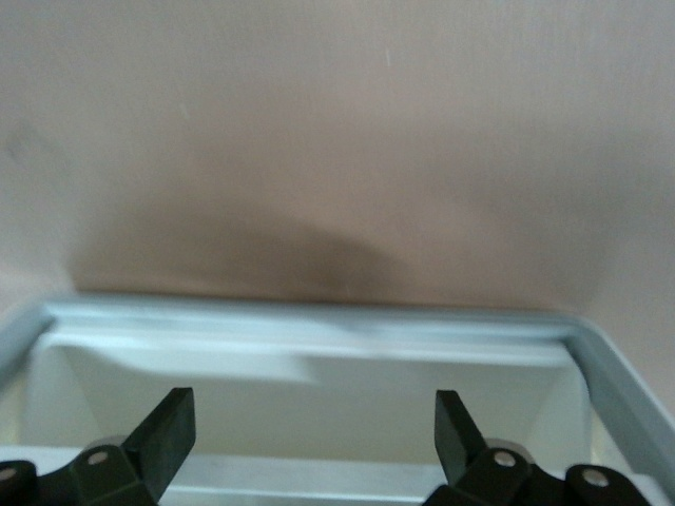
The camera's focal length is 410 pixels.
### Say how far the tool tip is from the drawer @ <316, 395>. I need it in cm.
5.1 centimeters

